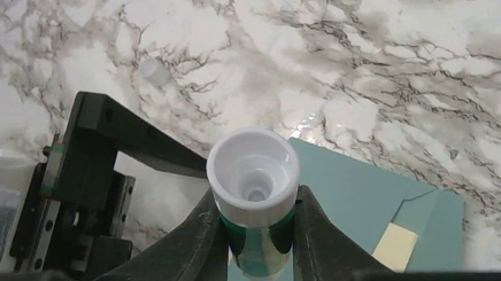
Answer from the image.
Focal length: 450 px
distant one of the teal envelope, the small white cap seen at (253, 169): The teal envelope
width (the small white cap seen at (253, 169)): 1.9 cm
